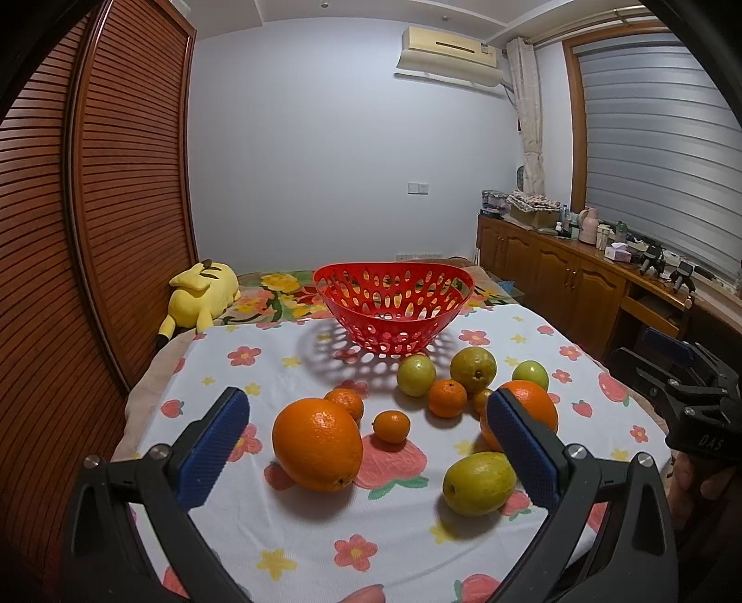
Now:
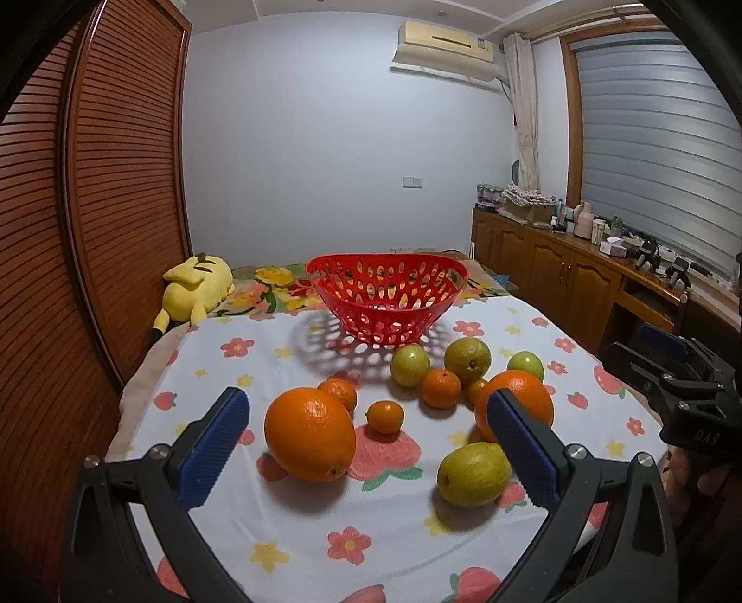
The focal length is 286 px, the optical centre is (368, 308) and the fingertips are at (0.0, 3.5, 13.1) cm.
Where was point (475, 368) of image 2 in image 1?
[481, 378]
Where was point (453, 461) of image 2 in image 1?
[458, 471]
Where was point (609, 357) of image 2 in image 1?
[614, 364]
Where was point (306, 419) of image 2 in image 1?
[314, 430]
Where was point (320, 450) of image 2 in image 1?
[328, 461]
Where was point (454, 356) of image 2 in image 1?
[460, 366]
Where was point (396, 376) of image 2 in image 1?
[402, 386]
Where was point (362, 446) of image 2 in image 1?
[369, 456]
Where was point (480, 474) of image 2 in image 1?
[485, 484]
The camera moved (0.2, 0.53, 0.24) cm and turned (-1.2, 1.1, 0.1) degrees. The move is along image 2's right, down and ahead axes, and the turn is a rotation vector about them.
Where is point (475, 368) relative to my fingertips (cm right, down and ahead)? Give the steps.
Match in image 1: (481, 378)
Lens distortion: small
Corrected for the turn = (481, 378) rotated by (1.2, -1.1, -0.1) degrees = (474, 371)
Disparity in y = 371 - 368 = 3 px, too small to triangulate
Depth by eye ≈ 30.8 cm
Right of the camera ≈ 12.3 cm
Down from the camera ≈ 6.9 cm
From the fingertips = (right, down, depth) - fingertips = (12.3, 6.9, 30.8) - (0.0, 3.5, 13.1) = (12.3, 3.4, 17.7) cm
Between the fingers? no
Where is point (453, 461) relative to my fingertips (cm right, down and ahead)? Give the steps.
Match in image 1: (458, 471)
Lens distortion: too large to triangulate
Depth by eye ≈ 19.5 cm
Right of the camera ≈ 6.7 cm
Down from the camera ≈ 12.1 cm
From the fingertips = (right, down, depth) - fingertips = (6.7, 12.1, 19.5) - (0.0, 3.5, 13.1) = (6.7, 8.6, 6.4) cm
Between the fingers? no
